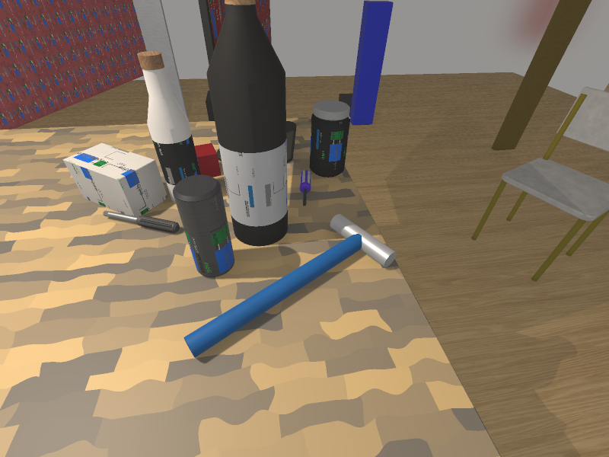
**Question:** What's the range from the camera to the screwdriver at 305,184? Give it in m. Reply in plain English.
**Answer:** From the lens, the screwdriver at 305,184 is about 0.556 m away.

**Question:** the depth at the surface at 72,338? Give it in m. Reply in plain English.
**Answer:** By my estimate, the surface at 72,338 is 0.342 m from the camera.

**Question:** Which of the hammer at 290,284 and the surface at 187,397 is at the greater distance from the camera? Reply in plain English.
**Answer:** Of the hammer at 290,284 and the surface at 187,397, the more distant from the viewpoint is the hammer at 290,284.

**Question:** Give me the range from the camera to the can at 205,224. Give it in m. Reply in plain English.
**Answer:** The can at 205,224 sits 0.348 m from the camera.

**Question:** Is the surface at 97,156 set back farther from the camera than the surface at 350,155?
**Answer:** no

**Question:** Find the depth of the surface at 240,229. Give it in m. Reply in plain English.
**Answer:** The distance from the camera to the surface at 240,229 is 0.448 m.

